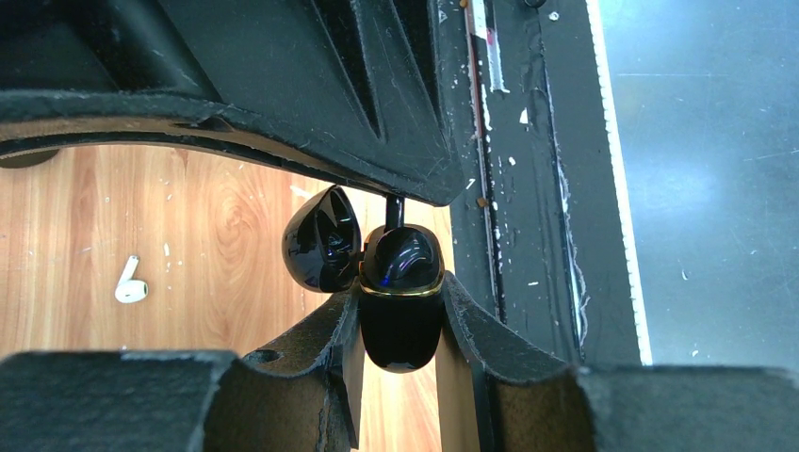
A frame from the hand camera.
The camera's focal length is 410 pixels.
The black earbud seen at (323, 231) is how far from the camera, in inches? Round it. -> 4 in.
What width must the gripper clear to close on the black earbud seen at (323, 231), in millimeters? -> 21 mm.
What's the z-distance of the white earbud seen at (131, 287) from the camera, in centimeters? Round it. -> 27 cm.
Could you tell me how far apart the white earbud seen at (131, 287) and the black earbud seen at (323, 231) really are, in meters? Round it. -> 0.24 m.
